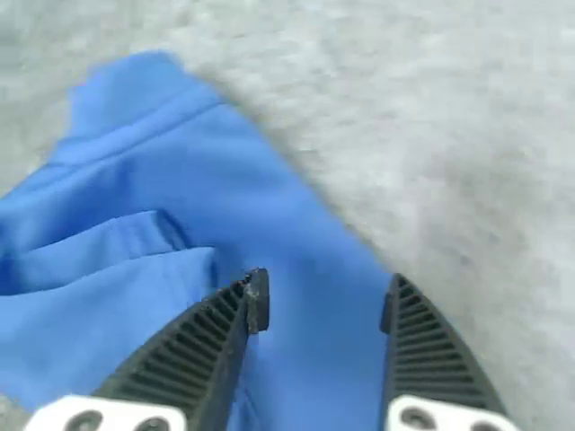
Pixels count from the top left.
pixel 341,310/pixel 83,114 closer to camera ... Pixel 83,114.
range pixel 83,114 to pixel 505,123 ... 16.6 cm.
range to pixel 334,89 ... 16.2 cm.
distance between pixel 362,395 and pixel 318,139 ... 10.8 cm.
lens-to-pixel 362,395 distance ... 17.1 cm.
